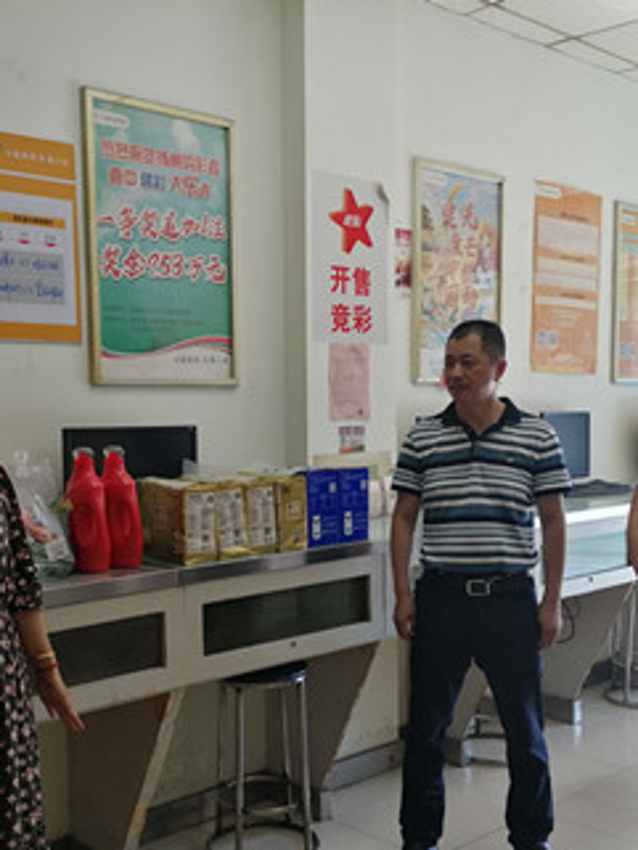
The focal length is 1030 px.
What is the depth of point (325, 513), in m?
3.164
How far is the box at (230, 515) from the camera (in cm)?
301.8
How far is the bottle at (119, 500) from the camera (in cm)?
282.9
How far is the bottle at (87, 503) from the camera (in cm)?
276.5
